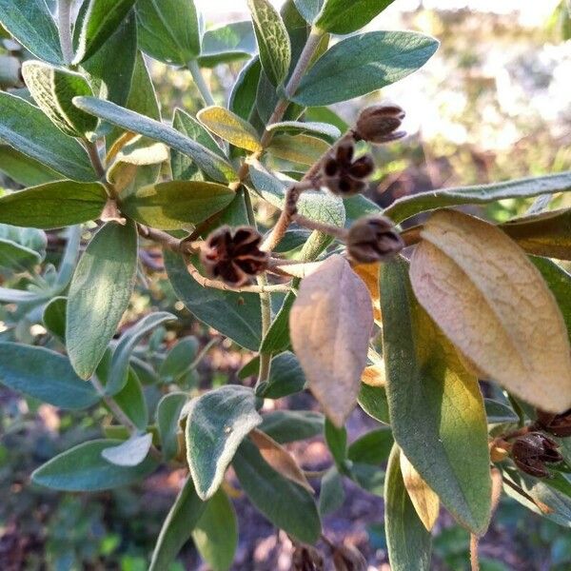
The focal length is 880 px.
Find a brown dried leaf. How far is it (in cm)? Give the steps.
Position in the image: (333, 335)
Endpoints: (331, 257), (337, 424)
Apparent size = √((337 - 331)² + (424 - 257)²) = 167 px
Real size ≈ 2.7 cm
Depth = focal length × real size / apparent size = 880 × 2.7 / 167 = 14.2 cm
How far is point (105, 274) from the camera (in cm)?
20.3
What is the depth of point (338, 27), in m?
0.205
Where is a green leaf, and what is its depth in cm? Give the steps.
Position in the image: (434, 404)
Endpoints: (386, 264), (480, 534)
Apparent size = √((480 - 386)² + (534 - 264)²) = 286 px
Real size ≈ 5.4 cm
Depth = focal length × real size / apparent size = 880 × 5.4 / 286 = 16.6 cm
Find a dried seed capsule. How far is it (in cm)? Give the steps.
Position in the image: (234, 255)
Endpoints: (201, 251), (267, 259)
Apparent size = √((267 - 201)² + (259 - 251)²) = 66 px
Real size ≈ 1.2 cm
Depth = focal length × real size / apparent size = 880 × 1.2 / 66 = 16.0 cm
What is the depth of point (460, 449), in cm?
16.5
